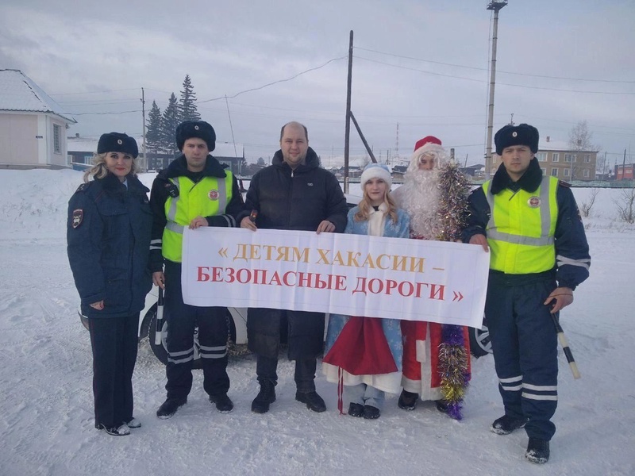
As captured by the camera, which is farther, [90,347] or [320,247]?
[90,347]

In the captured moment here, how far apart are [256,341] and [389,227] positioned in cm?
139

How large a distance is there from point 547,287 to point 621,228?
49.7ft

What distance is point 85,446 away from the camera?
300 cm

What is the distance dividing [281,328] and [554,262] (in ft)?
7.28

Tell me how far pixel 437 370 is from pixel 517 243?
114cm

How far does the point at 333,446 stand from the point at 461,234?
175 centimetres

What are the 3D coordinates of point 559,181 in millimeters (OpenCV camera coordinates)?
(1644, -385, 3111)

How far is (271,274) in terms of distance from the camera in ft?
11.8

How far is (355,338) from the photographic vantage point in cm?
349

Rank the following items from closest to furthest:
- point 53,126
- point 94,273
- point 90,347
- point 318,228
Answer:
1. point 94,273
2. point 318,228
3. point 90,347
4. point 53,126

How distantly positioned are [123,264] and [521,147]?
285 cm

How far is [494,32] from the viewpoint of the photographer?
55.9 ft

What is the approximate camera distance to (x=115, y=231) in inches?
123

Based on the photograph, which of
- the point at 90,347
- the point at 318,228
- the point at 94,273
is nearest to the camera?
the point at 94,273

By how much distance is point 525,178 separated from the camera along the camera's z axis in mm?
3107

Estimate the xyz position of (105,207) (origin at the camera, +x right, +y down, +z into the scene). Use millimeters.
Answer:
(-1414, -204, 3066)

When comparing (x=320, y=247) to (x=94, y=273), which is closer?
(x=94, y=273)

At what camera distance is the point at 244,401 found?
3777 millimetres

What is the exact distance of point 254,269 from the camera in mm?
3623

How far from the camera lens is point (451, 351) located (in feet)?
11.4

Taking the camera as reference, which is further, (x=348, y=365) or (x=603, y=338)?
(x=603, y=338)

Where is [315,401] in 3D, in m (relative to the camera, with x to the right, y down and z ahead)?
(-0.02, 1.29, 3.63)
